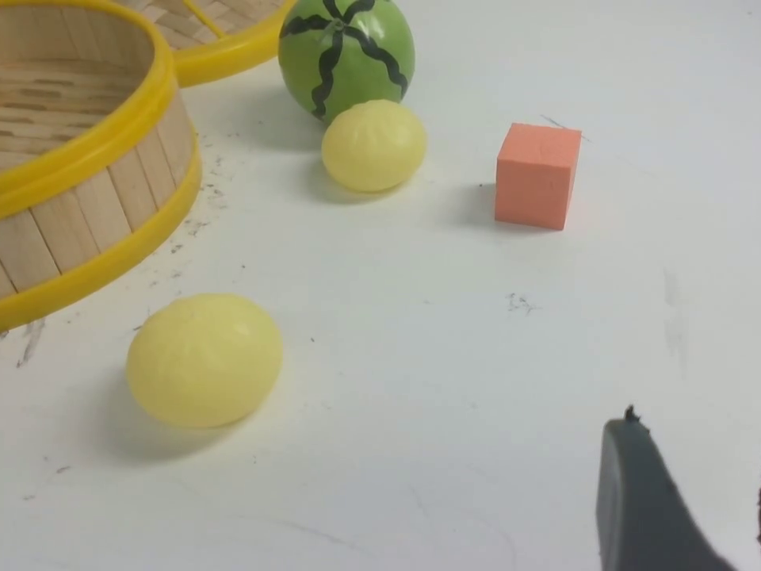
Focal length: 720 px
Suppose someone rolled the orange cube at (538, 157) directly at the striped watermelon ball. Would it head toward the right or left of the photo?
left

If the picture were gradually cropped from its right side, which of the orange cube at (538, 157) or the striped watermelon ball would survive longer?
the striped watermelon ball

